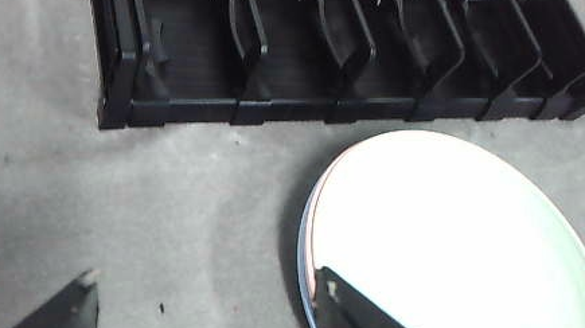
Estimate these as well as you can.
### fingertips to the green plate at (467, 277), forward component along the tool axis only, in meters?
around 0.24 meters

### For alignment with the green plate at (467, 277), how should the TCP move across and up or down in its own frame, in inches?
right 7 inches; down 6 inches

